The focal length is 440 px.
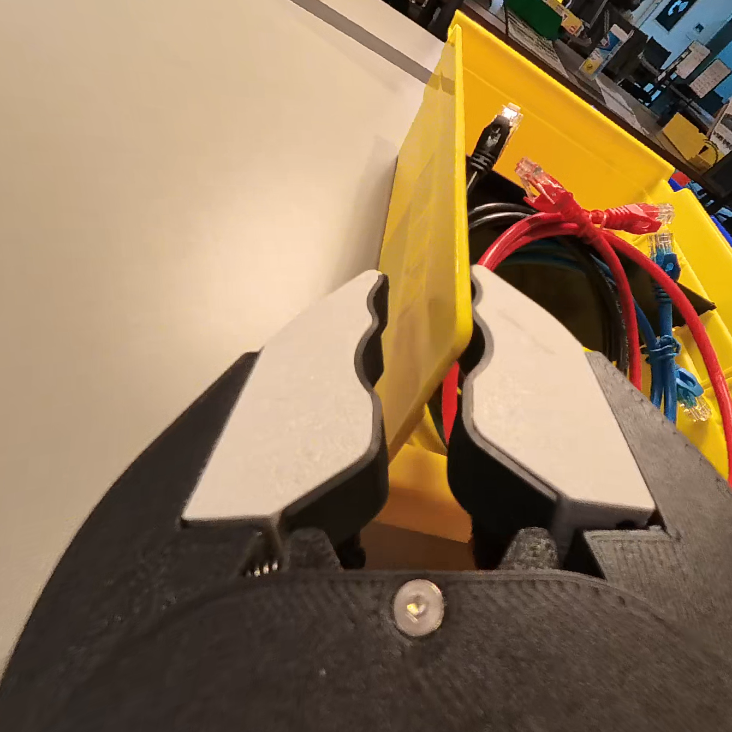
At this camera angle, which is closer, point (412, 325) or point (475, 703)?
point (475, 703)

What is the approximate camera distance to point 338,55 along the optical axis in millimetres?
370

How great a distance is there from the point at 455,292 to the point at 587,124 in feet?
0.936

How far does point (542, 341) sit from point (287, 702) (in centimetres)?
7.3

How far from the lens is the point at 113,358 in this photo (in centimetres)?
16.6

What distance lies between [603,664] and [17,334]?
17.8 cm

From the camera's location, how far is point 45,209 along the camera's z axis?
0.182 metres

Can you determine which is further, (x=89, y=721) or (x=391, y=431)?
(x=391, y=431)

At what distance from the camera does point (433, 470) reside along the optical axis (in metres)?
0.137

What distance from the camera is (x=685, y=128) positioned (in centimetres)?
180.8

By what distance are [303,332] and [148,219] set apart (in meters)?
0.138

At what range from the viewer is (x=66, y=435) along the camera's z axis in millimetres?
150

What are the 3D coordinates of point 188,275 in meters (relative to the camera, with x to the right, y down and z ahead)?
(-0.073, -0.040, 0.194)

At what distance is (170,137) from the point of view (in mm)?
230

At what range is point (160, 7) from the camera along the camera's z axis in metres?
0.283

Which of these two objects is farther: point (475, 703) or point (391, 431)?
point (391, 431)

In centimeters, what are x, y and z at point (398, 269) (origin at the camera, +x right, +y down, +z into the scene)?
(1.4, -4.1, 17.5)

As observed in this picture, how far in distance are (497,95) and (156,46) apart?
0.220 m

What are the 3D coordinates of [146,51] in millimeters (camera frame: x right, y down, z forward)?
(-127, -188, 255)

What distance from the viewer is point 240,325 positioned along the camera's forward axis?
0.634 feet

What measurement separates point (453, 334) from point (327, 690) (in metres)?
0.067
